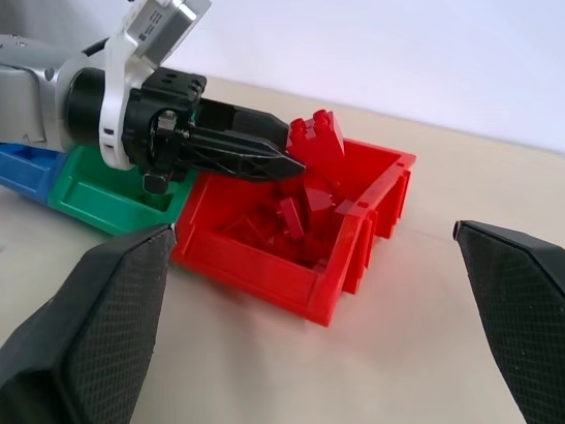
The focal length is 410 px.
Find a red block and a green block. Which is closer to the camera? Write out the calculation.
Red block: pixel (316, 146), depth ≈ 25.2 cm
Green block: pixel (102, 195), depth ≈ 30.6 cm
Compare the depths: 25.2 < 30.6
Closer: red block
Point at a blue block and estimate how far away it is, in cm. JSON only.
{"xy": [29, 170], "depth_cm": 32.2}
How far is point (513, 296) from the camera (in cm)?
7.7
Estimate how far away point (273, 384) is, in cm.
22.2
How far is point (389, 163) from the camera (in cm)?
34.6
